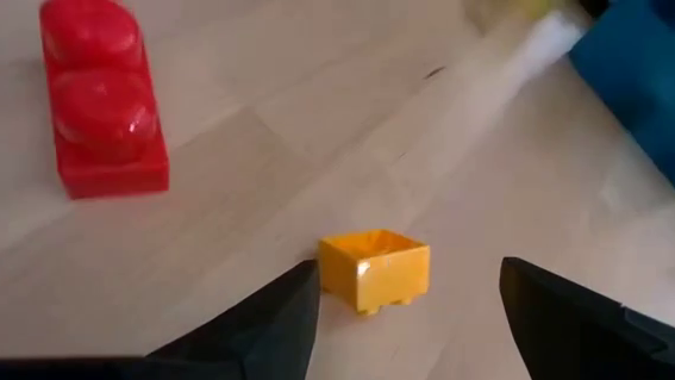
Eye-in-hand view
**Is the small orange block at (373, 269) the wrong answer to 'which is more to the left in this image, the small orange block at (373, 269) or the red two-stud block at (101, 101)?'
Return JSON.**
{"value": "yes"}

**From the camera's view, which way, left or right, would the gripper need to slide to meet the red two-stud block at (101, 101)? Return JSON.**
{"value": "left"}

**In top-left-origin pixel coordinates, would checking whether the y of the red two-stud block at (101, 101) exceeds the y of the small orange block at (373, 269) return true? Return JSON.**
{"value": "no"}

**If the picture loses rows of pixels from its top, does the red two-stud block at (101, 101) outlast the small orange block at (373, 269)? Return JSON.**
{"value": "no"}

